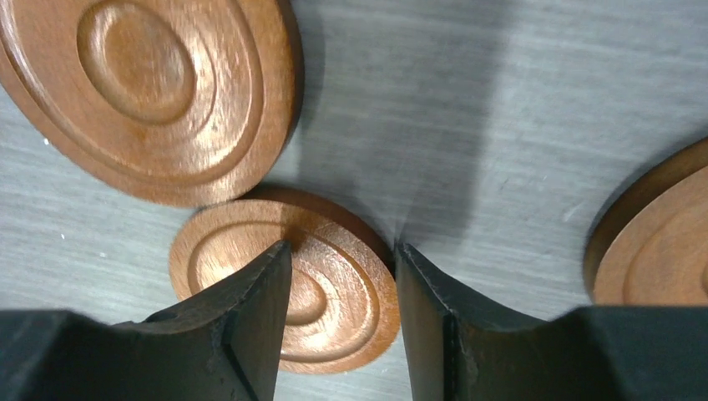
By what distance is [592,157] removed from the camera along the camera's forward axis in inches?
4.57

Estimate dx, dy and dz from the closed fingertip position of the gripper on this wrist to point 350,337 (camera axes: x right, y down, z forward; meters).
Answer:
(0.003, 0.045, 0.022)

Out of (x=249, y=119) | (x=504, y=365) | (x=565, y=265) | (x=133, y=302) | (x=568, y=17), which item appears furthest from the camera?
(x=133, y=302)

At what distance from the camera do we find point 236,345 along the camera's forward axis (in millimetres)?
76

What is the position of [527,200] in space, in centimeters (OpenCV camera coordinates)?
(6.4, -0.2, 12.9)

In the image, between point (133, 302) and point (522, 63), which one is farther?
point (133, 302)

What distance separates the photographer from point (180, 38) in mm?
109

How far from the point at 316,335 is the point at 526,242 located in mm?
104

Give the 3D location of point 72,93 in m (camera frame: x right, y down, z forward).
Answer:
(-0.097, -0.039, 0.125)

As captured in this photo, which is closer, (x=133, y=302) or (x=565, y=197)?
(x=565, y=197)

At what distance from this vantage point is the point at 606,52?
0.10m

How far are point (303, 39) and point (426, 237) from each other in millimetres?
86

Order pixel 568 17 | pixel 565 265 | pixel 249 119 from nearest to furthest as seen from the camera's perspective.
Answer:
pixel 568 17
pixel 249 119
pixel 565 265

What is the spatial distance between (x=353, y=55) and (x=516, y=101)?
0.171ft

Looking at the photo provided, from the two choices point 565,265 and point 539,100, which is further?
point 565,265

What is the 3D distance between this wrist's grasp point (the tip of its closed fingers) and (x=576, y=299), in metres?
0.10

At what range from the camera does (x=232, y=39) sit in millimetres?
105

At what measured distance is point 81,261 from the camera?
0.19 meters

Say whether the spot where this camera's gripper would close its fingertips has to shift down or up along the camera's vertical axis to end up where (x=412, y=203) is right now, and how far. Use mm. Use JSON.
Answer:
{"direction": "up", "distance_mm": 19}

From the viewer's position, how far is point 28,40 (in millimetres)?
117

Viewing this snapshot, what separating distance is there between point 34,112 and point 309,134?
0.10 metres

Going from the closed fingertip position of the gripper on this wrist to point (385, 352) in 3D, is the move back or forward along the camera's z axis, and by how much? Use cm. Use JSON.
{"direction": "forward", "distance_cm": 4.3}

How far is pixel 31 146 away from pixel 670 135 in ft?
0.79

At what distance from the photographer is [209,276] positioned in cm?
16.6

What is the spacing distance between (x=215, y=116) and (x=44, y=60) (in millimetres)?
60

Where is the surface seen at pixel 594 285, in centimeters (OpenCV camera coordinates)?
(8.9, 2.9, 13.1)

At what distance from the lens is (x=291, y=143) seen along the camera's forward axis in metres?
0.13
